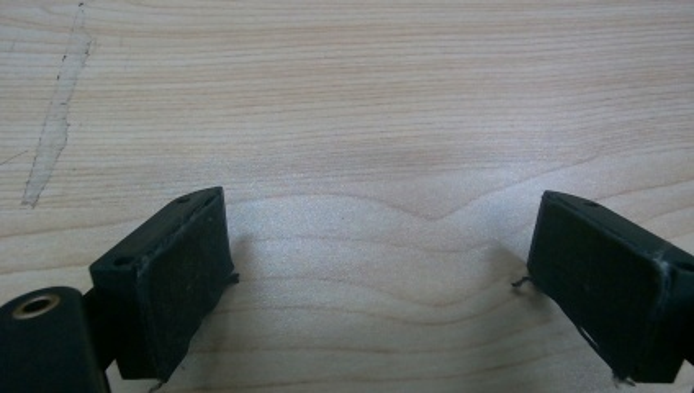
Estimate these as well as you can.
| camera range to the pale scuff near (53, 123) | 12 cm |
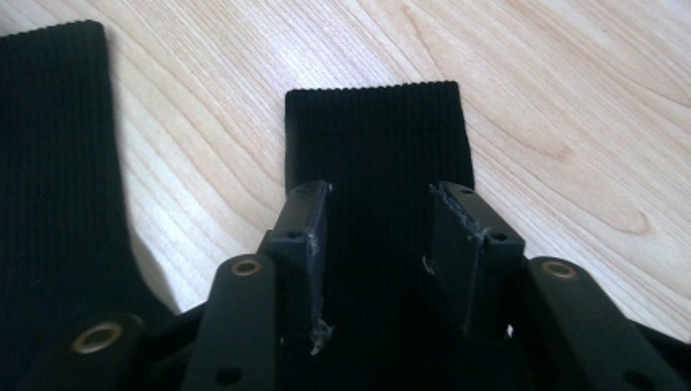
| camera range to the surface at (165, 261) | 13 cm |
